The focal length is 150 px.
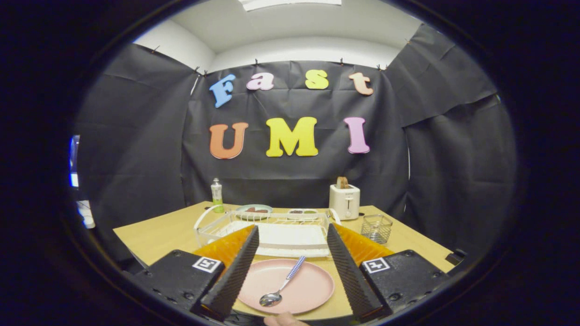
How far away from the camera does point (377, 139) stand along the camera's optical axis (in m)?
0.985

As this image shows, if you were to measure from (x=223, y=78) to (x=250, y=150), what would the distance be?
0.865 m

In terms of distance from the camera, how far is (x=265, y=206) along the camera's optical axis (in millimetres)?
845

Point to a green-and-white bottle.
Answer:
(217, 194)

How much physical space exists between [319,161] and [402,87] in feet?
3.420

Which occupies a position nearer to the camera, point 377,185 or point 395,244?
point 395,244

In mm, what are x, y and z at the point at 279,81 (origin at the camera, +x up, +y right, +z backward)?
(762, -96, -1053)

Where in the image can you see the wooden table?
(165, 234)

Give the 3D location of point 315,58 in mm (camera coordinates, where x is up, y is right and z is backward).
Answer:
(1181, 233, -1106)

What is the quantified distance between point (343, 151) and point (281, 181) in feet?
1.578

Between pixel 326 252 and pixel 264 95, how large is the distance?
1165mm

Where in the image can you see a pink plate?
[300,288]

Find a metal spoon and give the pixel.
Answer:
(281, 288)

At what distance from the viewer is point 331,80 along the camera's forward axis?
1047 millimetres

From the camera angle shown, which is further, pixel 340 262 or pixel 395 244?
pixel 395 244

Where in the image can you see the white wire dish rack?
[268,229]

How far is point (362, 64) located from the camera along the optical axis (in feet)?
3.493

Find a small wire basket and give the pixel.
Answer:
(376,227)

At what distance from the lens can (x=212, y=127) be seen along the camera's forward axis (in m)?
1.020

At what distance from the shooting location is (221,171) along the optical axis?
999 mm

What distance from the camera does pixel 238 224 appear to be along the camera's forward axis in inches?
21.04

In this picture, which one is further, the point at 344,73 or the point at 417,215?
the point at 344,73

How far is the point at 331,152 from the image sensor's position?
99.3 cm
